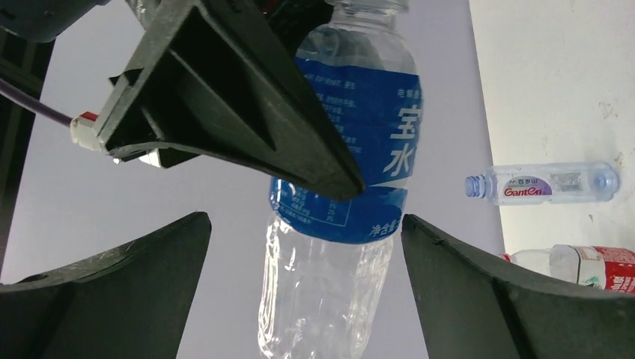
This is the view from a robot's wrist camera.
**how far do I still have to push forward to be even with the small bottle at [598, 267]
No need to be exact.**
8 cm

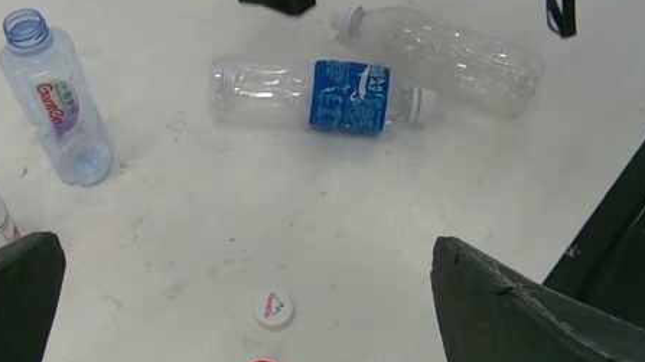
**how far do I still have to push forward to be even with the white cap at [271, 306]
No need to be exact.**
16 cm

